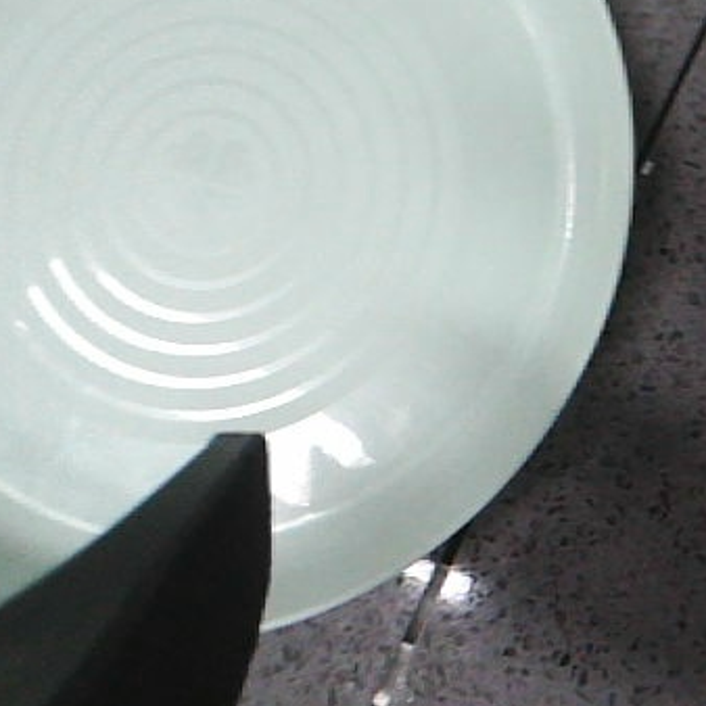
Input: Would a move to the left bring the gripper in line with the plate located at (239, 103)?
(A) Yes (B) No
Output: A
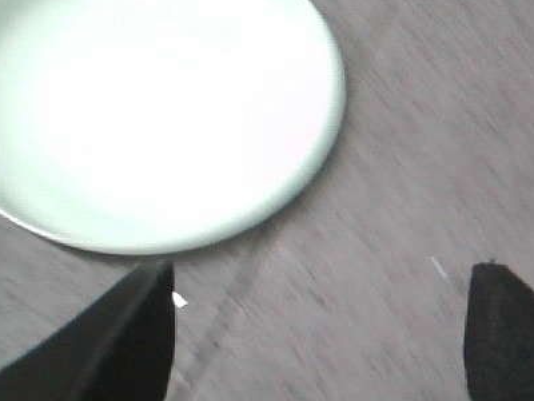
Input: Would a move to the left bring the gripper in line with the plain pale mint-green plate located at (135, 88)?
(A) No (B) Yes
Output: B
